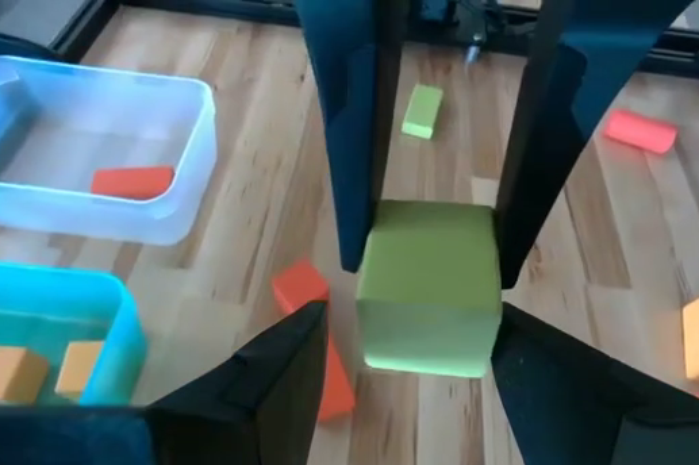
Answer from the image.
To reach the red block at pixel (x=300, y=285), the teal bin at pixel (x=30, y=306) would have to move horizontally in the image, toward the right.
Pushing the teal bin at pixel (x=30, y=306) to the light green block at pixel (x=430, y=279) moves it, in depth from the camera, closer
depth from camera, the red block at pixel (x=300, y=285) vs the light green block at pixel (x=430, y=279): farther
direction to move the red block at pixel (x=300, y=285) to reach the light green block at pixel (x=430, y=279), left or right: right
